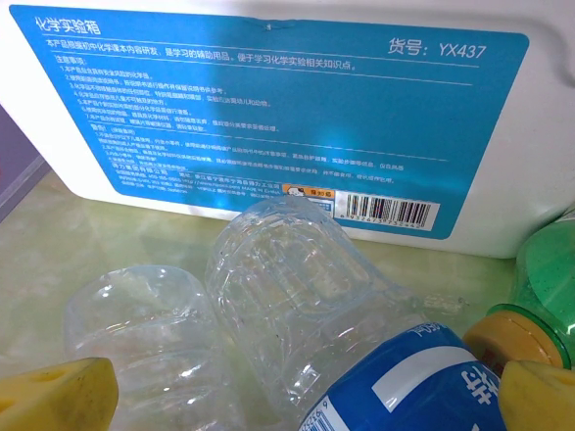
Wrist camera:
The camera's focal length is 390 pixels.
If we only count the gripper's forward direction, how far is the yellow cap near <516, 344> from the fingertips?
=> 2.6 centimetres.
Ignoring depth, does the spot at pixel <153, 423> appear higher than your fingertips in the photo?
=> No.
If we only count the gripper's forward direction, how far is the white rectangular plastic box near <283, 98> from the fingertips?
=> 8.6 centimetres.
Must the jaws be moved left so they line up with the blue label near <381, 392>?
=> No.
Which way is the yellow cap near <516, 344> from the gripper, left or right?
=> Right.
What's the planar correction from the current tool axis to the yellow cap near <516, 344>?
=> Right: 6.9 centimetres; down: 2.1 centimetres.
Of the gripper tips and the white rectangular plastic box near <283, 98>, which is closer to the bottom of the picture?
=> The gripper tips.
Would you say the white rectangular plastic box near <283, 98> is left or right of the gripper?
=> Left.
